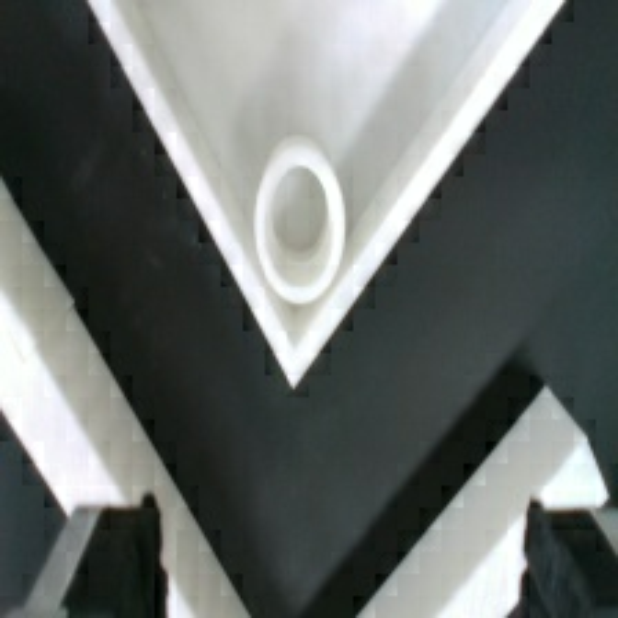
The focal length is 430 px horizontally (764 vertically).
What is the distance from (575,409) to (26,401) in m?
0.233

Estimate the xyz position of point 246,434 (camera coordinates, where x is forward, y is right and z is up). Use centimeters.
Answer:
(19.8, -3.0, -3.3)

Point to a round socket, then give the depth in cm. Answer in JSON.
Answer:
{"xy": [299, 222], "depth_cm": 18.4}

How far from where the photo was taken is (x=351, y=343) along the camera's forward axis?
19.4cm

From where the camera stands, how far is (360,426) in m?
0.201

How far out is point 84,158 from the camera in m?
0.176

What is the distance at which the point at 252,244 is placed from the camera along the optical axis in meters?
0.175

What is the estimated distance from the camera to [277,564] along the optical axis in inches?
8.26

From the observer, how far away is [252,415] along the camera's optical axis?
0.647ft

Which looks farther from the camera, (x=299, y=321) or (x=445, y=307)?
(x=445, y=307)

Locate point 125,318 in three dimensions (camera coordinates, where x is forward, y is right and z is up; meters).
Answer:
(0.187, -0.080, -0.003)

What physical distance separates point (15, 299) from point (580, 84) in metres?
0.226

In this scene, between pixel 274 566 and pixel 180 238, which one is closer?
pixel 180 238

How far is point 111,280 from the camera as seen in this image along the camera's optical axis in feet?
0.603

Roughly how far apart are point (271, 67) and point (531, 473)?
144 millimetres

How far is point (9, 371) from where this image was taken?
0.160 metres

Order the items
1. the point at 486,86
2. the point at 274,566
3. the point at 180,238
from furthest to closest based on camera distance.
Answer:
1. the point at 274,566
2. the point at 180,238
3. the point at 486,86

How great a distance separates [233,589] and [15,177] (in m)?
0.136
